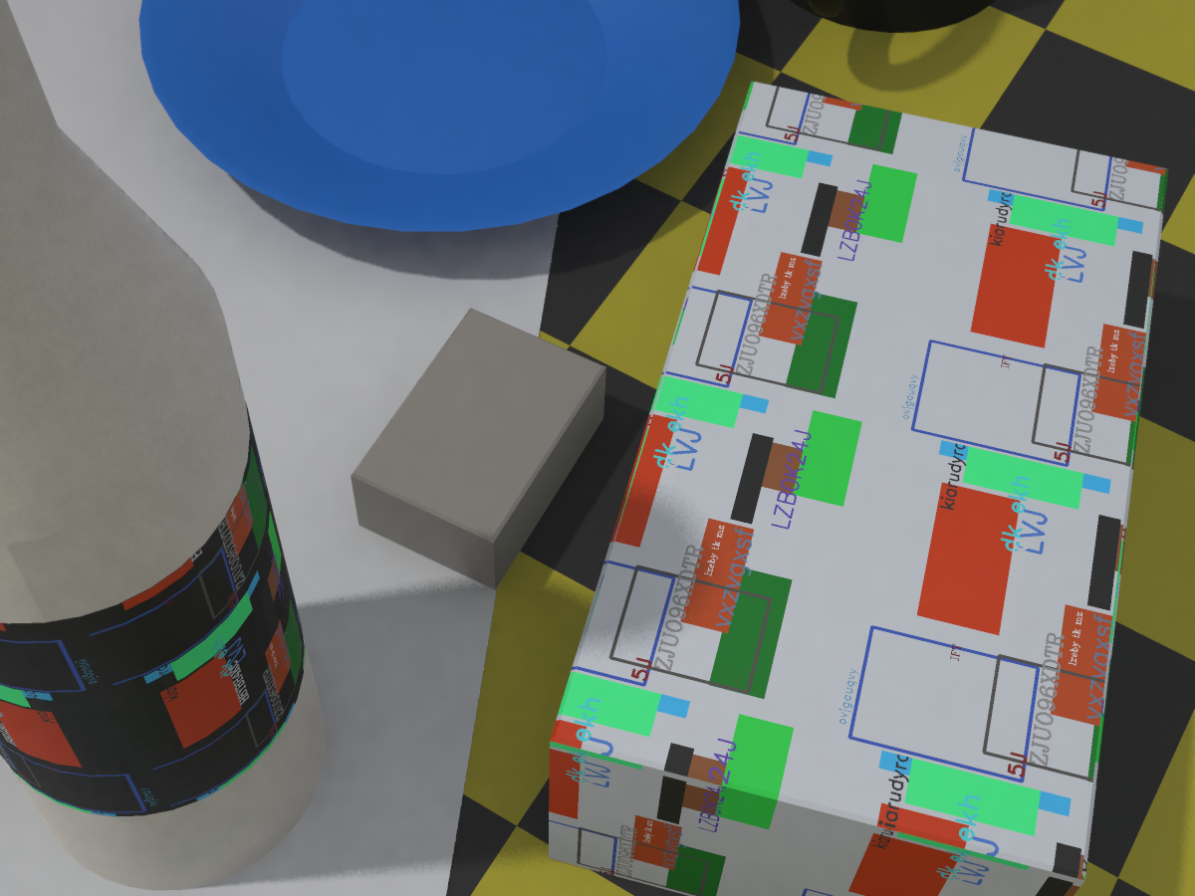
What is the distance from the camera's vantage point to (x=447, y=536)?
37.9 centimetres

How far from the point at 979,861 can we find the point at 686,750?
2.10 inches

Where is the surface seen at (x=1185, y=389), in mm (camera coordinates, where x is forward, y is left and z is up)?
(425, -142, 14)

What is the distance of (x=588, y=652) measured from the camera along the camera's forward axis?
31.5cm

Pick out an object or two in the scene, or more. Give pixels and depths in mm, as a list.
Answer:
- block (480, 447): 383 mm

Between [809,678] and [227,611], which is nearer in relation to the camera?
[227,611]

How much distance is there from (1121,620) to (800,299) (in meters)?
0.106

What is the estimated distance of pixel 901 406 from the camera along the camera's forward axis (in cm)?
34.7

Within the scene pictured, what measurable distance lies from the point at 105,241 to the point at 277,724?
12.5 centimetres

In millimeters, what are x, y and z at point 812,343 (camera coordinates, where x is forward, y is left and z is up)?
(354, -43, 21)

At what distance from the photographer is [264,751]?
323 millimetres

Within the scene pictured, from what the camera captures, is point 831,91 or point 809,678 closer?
point 809,678

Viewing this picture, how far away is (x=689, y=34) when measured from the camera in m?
0.464

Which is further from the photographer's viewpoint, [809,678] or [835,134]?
[835,134]

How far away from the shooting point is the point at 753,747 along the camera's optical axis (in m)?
0.306

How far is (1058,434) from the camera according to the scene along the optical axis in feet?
1.129

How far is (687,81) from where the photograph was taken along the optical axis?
45.2 centimetres

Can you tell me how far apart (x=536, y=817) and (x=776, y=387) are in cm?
10.1
